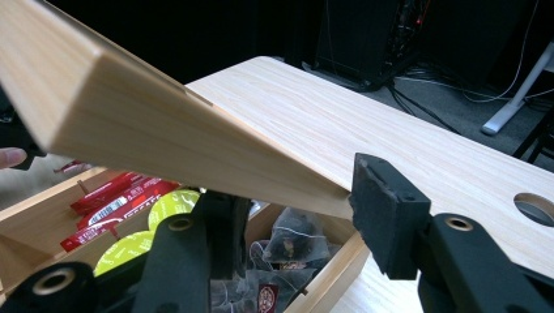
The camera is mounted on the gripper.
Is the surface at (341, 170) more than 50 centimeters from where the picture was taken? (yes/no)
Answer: No
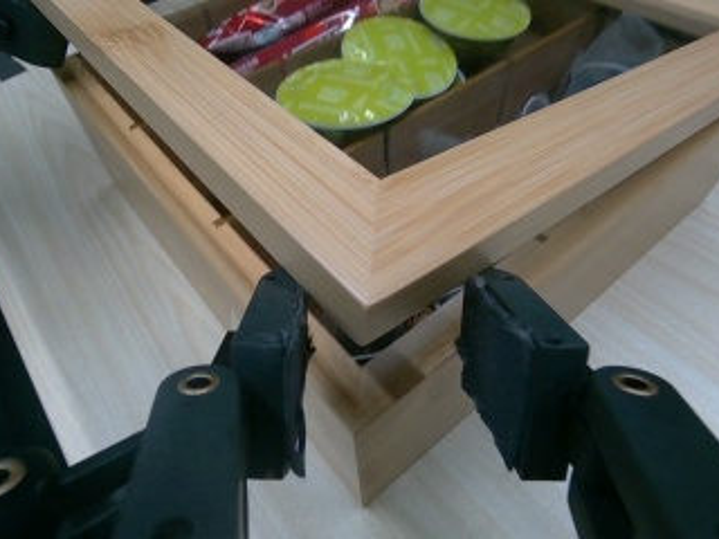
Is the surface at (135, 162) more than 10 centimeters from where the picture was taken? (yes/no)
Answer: Yes
